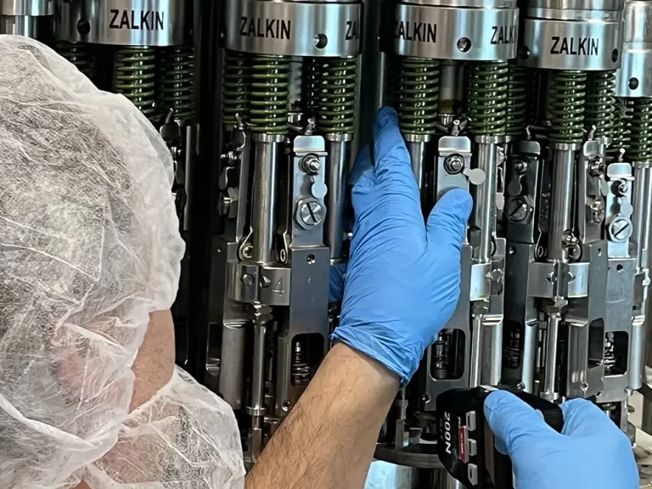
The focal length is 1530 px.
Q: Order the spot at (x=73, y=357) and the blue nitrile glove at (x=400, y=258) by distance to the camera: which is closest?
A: The spot at (x=73, y=357).
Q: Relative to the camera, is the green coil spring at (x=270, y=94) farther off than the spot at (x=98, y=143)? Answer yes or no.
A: Yes.
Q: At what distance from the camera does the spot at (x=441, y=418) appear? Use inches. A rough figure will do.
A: 49 in.
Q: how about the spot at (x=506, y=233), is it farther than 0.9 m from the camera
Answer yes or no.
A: Yes.
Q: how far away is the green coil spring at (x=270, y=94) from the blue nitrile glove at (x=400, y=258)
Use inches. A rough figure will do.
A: 7 in.
